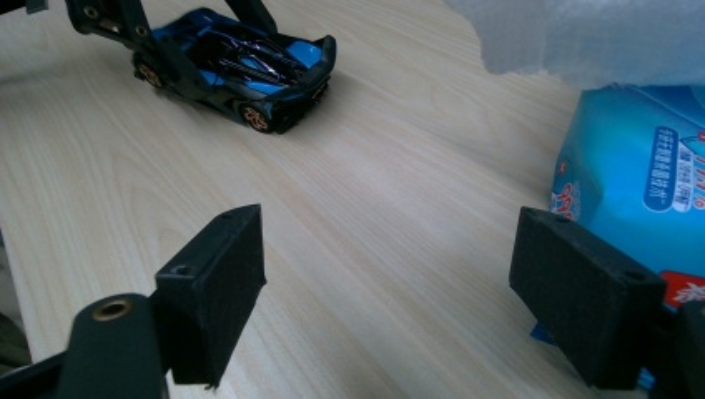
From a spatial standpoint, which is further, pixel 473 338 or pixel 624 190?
pixel 473 338

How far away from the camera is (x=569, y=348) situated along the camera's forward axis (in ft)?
0.25

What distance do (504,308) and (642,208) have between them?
6.3 centimetres

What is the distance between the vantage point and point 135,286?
16.8 cm

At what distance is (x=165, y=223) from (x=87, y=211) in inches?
2.08

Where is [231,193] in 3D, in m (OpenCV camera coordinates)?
(-0.065, -0.004, 0.198)

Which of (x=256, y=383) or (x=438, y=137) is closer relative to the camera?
(x=256, y=383)

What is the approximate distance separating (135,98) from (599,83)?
0.953 feet

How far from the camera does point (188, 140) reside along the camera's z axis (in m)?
0.23

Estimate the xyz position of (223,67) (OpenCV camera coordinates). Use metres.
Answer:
(-0.080, -0.083, 0.225)

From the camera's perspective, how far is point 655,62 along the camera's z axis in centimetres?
10.7

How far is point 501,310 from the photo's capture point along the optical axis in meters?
0.14

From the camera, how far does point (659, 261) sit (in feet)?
0.33

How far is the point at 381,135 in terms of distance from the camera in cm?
21.4

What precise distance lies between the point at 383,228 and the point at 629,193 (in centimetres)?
9.7

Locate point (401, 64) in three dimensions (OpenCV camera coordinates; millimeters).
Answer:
(36, -98, 259)

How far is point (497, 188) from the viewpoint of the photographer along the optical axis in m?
0.18

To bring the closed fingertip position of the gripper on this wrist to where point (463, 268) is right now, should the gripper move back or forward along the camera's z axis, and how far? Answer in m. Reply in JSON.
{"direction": "forward", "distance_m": 0.043}

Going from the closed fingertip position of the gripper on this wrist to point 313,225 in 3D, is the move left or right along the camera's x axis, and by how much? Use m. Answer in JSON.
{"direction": "left", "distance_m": 0.028}

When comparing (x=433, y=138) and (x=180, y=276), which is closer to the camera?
(x=180, y=276)

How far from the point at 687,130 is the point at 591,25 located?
0.164 ft

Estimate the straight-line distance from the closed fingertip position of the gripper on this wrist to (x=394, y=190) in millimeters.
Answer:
77

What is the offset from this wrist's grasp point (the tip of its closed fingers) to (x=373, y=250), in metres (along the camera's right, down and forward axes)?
(0.001, 0.015, 0.054)

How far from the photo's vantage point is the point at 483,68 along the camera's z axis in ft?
0.80

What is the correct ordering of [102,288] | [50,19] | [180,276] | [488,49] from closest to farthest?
1. [180,276]
2. [488,49]
3. [102,288]
4. [50,19]

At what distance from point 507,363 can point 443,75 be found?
0.601 feet

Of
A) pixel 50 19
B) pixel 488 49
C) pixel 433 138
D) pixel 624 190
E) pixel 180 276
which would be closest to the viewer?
pixel 180 276
